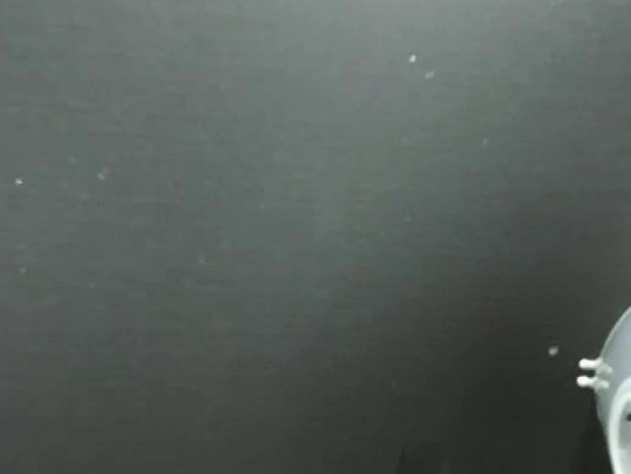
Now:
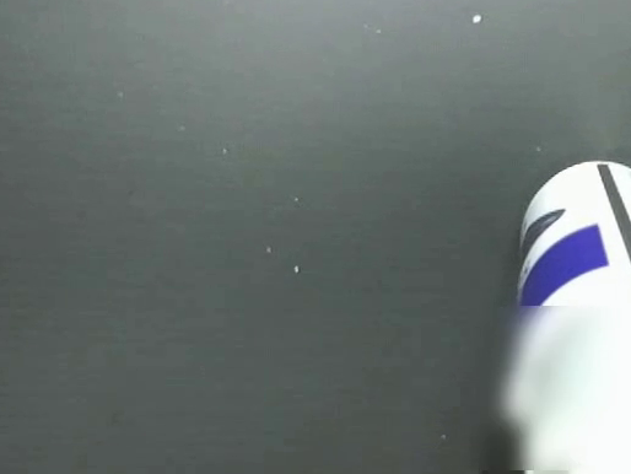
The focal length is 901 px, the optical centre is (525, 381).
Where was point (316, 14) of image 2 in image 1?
[321, 382]
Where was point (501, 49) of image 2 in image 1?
[597, 384]
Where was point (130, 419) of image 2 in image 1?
out of view
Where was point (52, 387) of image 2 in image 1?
out of view
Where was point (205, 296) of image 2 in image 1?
out of view
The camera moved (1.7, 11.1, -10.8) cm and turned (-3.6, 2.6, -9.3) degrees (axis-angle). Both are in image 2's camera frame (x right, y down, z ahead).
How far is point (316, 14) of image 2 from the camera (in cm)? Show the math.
In image 1: (321, 382)
Lens distortion: small
Corrected for the turn = (321, 382) rotated by (3.6, -2.6, 9.3) degrees = (284, 288)
Disparity in y = 288 − 14 = 274 px
Pixels from centre = 288 − 381 = -93 px
Depth = (focal length × move down − pixels from centre × move ahead) ÷ disparity = (901 × 11.1 − (-93) × (-10.8)) ÷ 274 = (10001.1 − 1004.4) ÷ 274 = 8996.7 ÷ 274 = 32.8 cm
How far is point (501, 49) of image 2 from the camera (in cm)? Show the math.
In image 1: (597, 384)
Lens distortion: small
Corrected for the turn = (597, 384) rotated by (3.6, -2.6, 9.3) degrees = (559, 336)
Disparity in y = 336 − 49 = 287 px
Pixels from centre = 336 − 381 = -45 px
Depth = (focal length × move down − pixels from centre × move ahead) ÷ disparity = (901 × 11.1 − (-45) × (-10.8)) ÷ 287 = (10001.1 − 486) ÷ 287 = 9515.1 ÷ 287 = 33.2 cm
